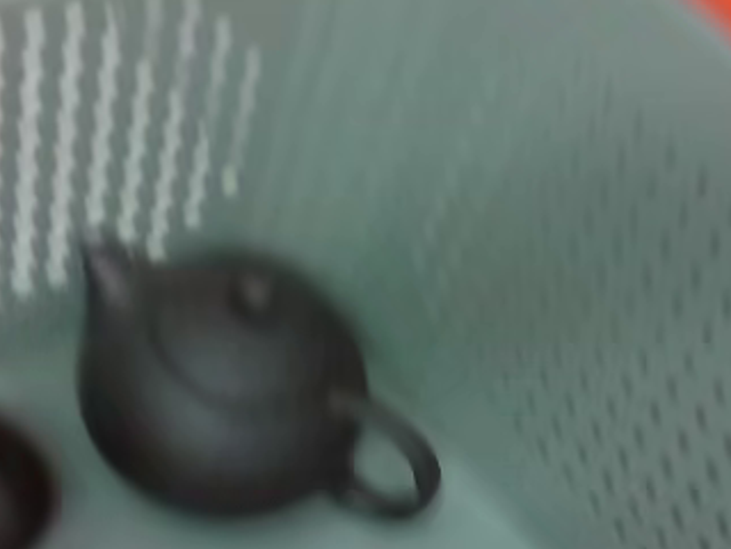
Q1. the depth at the dark teapot at (222, 387)?
A1. Roughly 36.5 cm

Q2. Work out how far pixel (378, 30) is from the camera's viewpoint.
A2. Roughly 37.3 cm

Q3. is pixel (92, 298) behind pixel (617, 69) depth-wise
A3. Yes

Q4. Need depth of pixel (87, 355) from the camera.
A4. Roughly 38.0 cm

